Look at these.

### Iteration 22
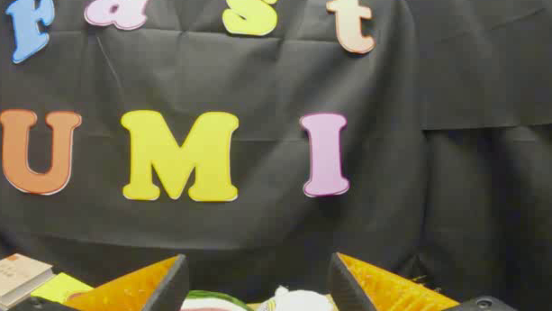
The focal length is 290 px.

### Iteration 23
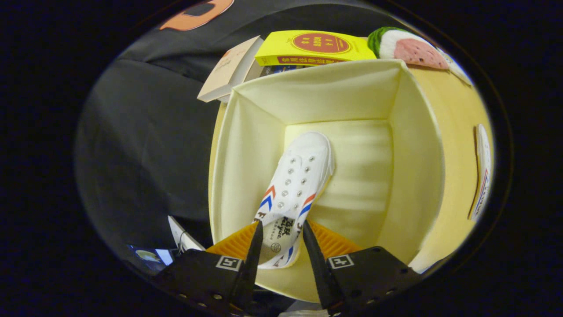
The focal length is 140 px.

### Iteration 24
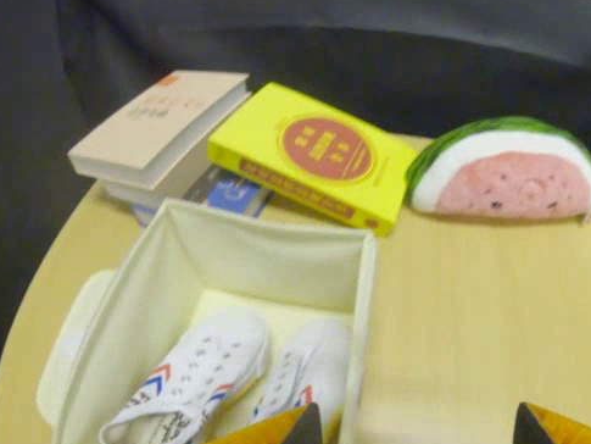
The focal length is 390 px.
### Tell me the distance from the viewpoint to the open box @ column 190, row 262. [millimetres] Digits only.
399

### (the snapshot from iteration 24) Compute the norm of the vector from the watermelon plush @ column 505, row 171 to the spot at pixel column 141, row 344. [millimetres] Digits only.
470

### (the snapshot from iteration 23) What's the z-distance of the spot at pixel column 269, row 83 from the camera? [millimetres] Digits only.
125

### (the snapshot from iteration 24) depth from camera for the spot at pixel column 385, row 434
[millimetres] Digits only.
315

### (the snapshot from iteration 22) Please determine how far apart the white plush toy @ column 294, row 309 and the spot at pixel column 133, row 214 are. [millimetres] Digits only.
555

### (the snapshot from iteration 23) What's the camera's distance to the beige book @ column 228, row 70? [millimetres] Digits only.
267

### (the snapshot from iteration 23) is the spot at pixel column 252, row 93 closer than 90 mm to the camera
No.

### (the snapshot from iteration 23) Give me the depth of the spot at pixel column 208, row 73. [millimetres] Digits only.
499

